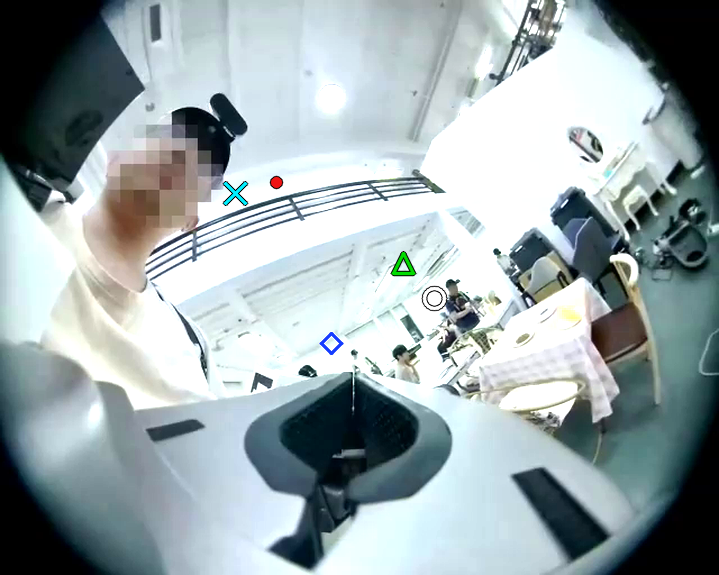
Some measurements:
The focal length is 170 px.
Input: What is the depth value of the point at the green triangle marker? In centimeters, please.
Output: It's about 440 cm away.
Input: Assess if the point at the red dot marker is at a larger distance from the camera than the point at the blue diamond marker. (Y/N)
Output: N
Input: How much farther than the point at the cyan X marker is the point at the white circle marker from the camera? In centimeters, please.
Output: By about 356 cm.
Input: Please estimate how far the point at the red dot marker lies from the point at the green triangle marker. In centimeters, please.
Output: About 355 cm.
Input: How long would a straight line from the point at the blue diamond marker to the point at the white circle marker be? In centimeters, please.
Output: 416 cm or so.
